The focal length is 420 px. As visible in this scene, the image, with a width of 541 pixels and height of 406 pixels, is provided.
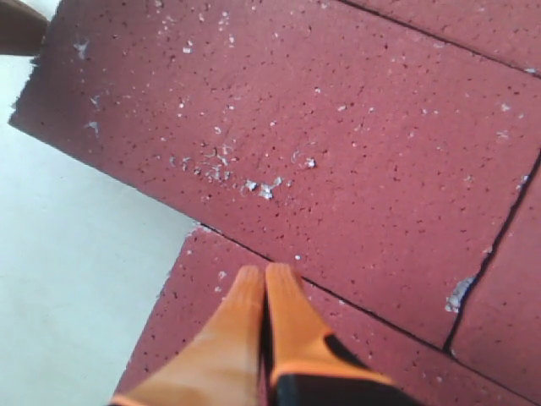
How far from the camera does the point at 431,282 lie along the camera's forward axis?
179 mm

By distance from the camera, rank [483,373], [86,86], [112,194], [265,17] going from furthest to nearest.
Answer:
1. [112,194]
2. [86,86]
3. [265,17]
4. [483,373]

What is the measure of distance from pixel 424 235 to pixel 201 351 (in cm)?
13.2

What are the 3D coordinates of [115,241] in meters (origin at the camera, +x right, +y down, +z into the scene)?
(-0.098, 0.035, 0.265)

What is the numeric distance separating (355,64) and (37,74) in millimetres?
168

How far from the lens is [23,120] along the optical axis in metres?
0.227

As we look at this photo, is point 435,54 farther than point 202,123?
No

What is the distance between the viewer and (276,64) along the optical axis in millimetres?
197

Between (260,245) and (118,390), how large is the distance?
10.2 cm

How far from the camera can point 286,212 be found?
19.3 cm

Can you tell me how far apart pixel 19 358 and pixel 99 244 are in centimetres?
9.4

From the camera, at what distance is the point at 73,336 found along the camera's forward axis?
0.881ft

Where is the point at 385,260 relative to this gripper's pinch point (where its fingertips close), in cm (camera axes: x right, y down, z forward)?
(5.2, 0.1, 6.3)

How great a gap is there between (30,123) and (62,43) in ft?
0.152

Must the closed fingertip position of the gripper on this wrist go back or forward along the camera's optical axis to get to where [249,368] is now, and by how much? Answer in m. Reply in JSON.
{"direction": "back", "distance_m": 0.052}

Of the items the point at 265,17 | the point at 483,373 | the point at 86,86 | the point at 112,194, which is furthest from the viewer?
the point at 112,194

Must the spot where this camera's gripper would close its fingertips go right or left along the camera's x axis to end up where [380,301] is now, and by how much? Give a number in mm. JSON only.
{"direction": "right", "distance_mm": 49}

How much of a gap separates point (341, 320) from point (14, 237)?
22.5cm

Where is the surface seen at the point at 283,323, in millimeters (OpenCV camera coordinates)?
(3, 28, 84)

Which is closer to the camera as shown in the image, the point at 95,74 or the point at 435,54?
the point at 435,54

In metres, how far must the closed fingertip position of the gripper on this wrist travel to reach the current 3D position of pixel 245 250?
0.076

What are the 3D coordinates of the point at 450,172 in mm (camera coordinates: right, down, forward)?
(77, -5, 178)

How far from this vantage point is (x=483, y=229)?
0.573 ft

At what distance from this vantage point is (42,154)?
278 millimetres

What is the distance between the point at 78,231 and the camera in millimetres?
271

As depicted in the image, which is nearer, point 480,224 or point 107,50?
point 480,224

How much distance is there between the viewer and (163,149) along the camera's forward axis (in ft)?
0.684
